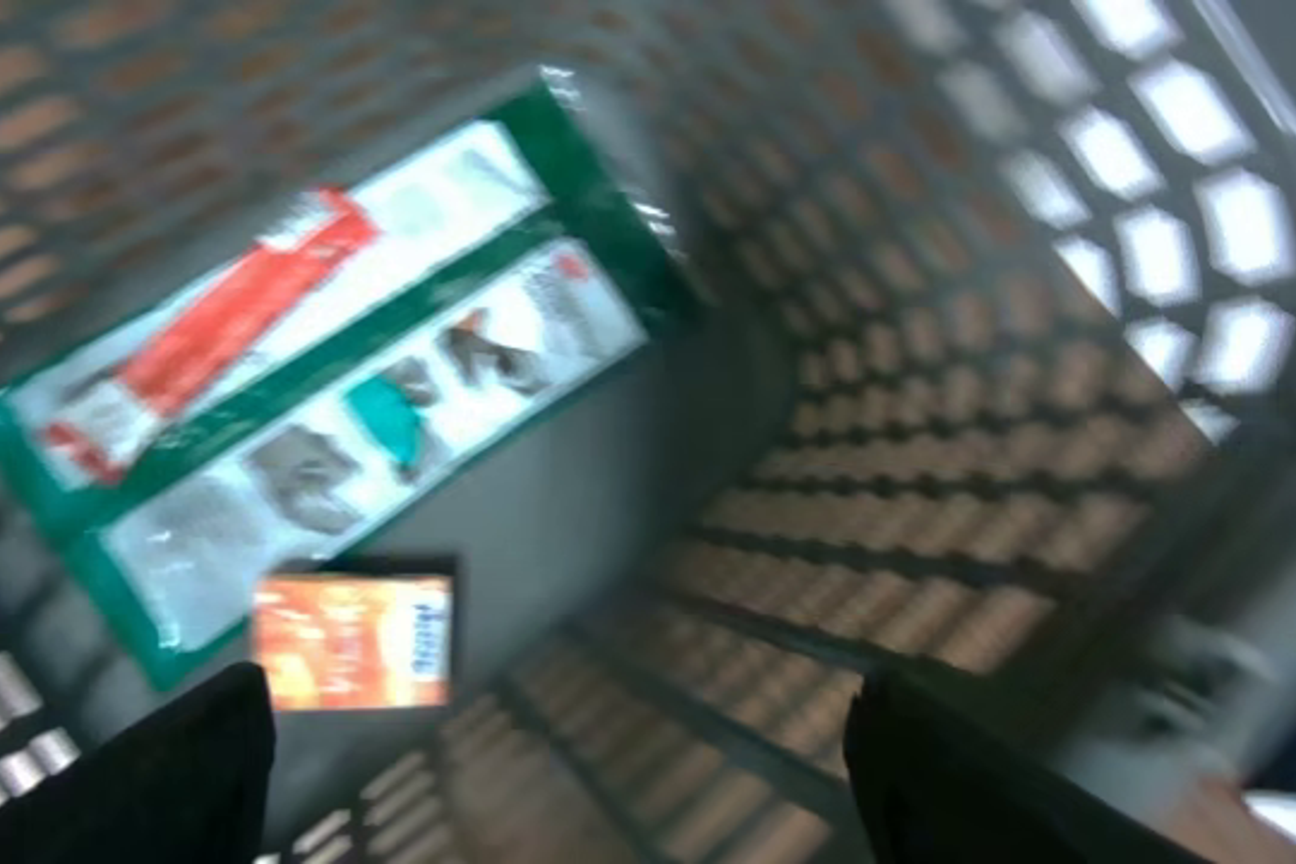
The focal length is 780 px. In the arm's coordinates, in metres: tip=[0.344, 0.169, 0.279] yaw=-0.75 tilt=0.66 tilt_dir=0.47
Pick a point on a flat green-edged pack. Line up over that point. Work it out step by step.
Flat green-edged pack: at (322, 397)
Going straight down, the gripper lands at: (409, 600)
Offset right in the image ≈ -0.039 m
Offset up in the image ≈ 0.085 m
Image right, in the arm's axes = (cos(yaw), sin(yaw)) = (cos(-0.75), sin(-0.75)) = (0.732, -0.682)
Image up, in the arm's axes = (-sin(yaw), cos(yaw)) = (0.682, 0.732)
Move = offset right × image right + offset up × image up = -0.039 × (0.732, -0.682) + 0.085 × (0.682, 0.732) = (0.029, 0.089) m
Target = tip + move = (0.344, 0.169) + (0.029, 0.089) = (0.373, 0.258) m
Length of the move = √(0.029² + 0.089²) = 0.094 m
Already lined up (within 0.02 m)? 0.094 ≥ 0.02, so no
